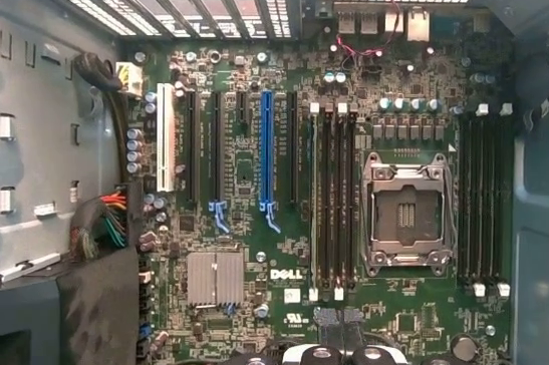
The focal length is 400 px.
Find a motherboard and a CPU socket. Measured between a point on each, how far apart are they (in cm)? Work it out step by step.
Motherboard: pixel (317, 175), depth: about 32.8 cm
CPU socket: pixel (404, 204), depth: about 32.9 cm
Gap in the image plane: about 7.6 cm
Depth gap = 32.9 - 32.8 = 0.1 cm
Straight-line distance = sqrt(gap in the image plane^2 + depth gap^2) = sqrt(7.6^2 + 0.1^2) = 7.6 cm
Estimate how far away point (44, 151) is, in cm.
23.5
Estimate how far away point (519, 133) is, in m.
0.328
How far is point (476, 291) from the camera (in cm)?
31.8
